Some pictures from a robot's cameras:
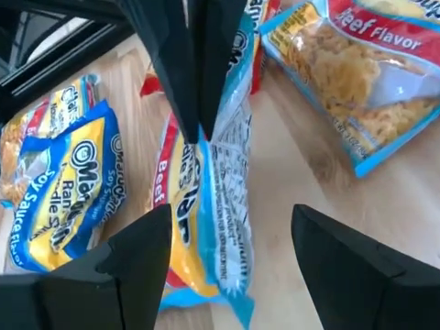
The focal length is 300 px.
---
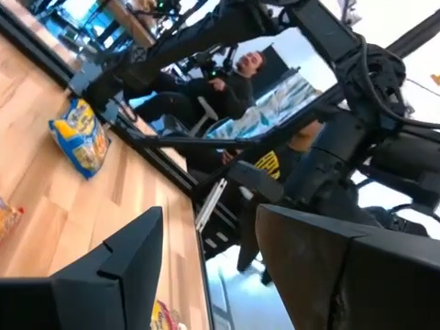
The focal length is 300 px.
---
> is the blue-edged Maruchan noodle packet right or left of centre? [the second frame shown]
left
